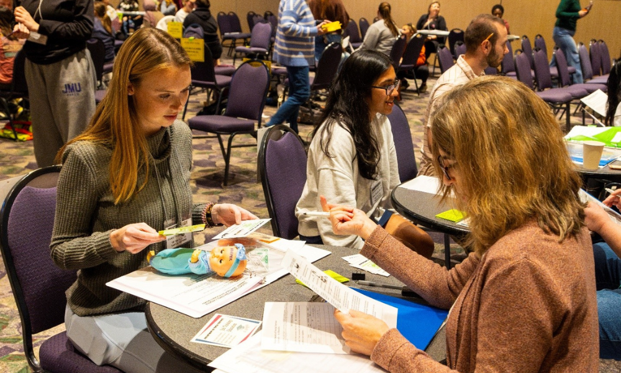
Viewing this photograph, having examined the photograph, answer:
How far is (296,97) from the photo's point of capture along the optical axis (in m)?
5.64

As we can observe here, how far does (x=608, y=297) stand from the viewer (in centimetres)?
188

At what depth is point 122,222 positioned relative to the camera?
1.62 m

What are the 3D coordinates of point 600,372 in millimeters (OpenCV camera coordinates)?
(1297, 831, 2455)

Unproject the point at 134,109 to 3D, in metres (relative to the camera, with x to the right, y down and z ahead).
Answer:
(-0.53, -0.23, 1.66)

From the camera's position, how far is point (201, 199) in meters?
4.45

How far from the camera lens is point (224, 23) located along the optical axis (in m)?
13.1

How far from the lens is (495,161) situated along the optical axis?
1059 mm

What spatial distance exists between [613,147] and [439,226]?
5.47ft

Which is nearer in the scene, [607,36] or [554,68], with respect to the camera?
[554,68]

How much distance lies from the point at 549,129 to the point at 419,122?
6.52 m

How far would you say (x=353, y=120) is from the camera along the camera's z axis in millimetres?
2367

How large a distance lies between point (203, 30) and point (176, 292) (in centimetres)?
612

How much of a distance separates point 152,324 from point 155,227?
45cm

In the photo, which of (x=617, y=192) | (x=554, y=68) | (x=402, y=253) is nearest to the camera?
(x=402, y=253)

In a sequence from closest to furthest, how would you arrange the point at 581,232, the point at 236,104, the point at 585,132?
the point at 581,232
the point at 585,132
the point at 236,104

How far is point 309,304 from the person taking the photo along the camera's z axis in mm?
1377

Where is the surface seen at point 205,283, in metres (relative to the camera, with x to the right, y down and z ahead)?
(-0.29, 0.27, 1.51)

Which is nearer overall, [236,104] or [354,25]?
[236,104]

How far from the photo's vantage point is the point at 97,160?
1567 mm

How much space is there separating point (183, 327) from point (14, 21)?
461 centimetres

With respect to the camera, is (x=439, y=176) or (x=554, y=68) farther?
(x=554, y=68)

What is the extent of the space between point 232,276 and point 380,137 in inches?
49.4
